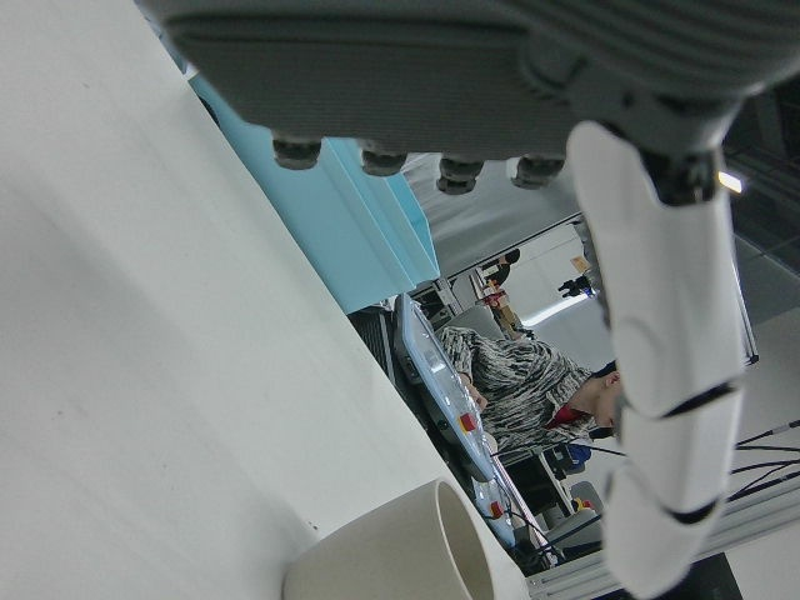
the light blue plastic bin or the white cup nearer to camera white cup
